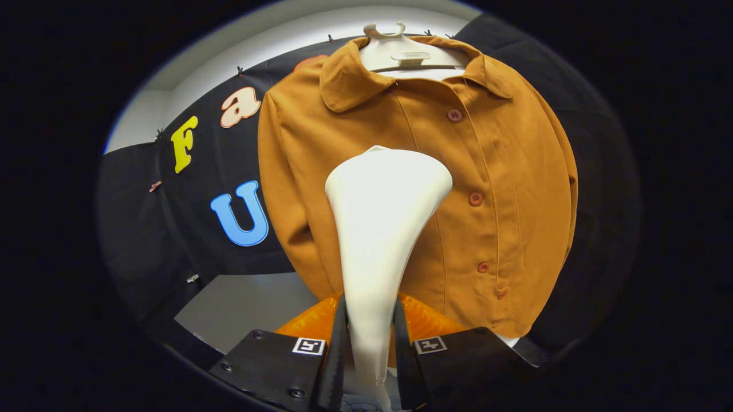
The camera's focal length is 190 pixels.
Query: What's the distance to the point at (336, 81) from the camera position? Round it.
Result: 6 inches
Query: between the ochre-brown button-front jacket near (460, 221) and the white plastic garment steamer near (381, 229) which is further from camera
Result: The ochre-brown button-front jacket
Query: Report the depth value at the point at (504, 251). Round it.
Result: 8 inches
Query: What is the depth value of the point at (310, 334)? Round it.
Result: 3 inches
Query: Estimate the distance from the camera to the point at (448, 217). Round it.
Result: 8 inches
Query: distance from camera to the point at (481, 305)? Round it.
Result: 8 inches
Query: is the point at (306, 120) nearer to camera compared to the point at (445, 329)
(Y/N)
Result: N
